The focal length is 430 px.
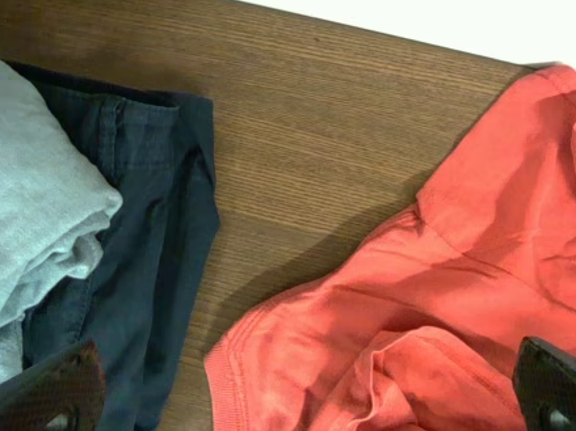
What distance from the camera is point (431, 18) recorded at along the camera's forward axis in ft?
0.972

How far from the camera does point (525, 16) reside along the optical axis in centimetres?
29.3

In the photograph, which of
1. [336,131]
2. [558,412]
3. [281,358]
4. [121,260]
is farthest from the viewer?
[336,131]

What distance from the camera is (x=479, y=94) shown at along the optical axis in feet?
0.963

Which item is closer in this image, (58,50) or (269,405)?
(269,405)

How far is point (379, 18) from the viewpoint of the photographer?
0.978 ft

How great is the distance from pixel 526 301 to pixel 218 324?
0.665ft

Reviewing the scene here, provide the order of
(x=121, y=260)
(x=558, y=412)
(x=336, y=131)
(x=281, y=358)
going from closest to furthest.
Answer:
(x=558, y=412) < (x=121, y=260) < (x=281, y=358) < (x=336, y=131)

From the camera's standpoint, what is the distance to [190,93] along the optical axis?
295 mm

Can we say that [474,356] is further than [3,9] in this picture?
No

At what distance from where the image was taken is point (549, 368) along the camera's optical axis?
0.261 feet

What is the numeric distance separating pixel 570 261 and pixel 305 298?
179 mm

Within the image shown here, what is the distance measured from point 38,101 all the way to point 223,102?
0.361ft

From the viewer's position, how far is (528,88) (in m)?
0.289

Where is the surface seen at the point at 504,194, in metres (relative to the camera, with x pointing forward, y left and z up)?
(0.282, -0.148, 0.014)

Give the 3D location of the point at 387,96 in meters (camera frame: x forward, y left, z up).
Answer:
(0.294, -0.070, 0.084)

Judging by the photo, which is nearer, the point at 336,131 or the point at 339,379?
the point at 339,379

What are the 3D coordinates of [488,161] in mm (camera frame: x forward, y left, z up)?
(286, -139, 37)

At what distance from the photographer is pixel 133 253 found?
25.2 centimetres

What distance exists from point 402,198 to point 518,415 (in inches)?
6.23

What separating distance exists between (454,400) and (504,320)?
0.200 ft

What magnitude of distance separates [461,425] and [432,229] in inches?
4.89

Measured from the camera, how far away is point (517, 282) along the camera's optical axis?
0.270 metres
